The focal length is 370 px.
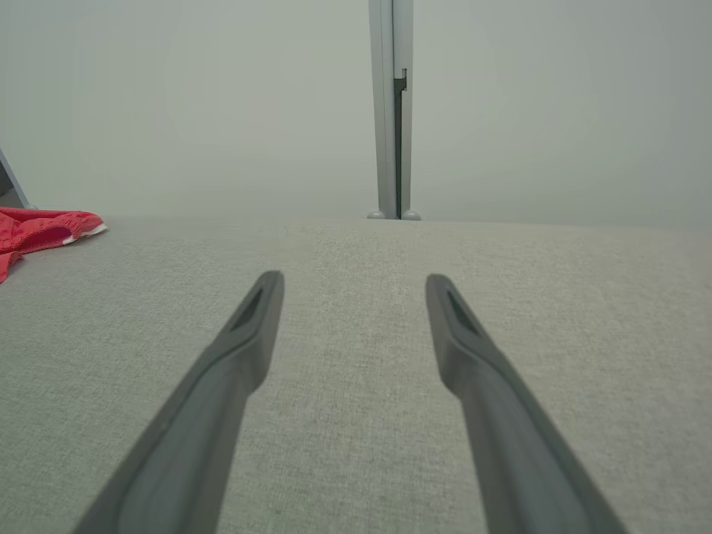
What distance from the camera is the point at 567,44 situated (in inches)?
20.42

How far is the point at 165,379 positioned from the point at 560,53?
0.651m

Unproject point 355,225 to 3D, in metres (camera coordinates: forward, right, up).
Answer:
(0.419, -0.001, 0.049)

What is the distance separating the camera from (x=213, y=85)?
674 millimetres

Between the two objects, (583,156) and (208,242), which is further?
(583,156)

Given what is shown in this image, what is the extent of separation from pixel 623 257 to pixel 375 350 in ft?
0.826

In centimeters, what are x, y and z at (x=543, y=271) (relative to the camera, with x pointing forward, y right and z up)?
(30.7, 15.9, -0.4)

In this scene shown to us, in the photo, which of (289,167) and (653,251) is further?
(289,167)

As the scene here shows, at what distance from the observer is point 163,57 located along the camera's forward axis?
666mm

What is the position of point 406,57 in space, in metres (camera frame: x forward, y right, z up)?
(0.581, 0.082, 0.340)

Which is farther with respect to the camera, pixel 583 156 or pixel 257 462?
pixel 583 156

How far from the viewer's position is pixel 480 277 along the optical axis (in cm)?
30.3

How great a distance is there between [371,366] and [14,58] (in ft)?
3.387

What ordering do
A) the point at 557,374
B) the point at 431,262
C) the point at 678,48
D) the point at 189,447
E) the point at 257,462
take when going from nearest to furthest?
the point at 189,447 < the point at 257,462 < the point at 557,374 < the point at 431,262 < the point at 678,48

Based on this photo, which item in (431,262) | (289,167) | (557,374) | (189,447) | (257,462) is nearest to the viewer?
(189,447)

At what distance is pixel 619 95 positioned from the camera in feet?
1.754

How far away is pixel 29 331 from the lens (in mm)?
287

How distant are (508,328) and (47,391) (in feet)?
1.019

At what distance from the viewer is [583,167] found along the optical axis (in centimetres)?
60.2

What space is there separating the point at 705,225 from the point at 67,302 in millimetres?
907

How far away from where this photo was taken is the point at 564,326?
0.248 meters

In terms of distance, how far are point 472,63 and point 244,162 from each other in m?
0.464

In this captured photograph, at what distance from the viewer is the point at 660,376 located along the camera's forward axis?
209 millimetres
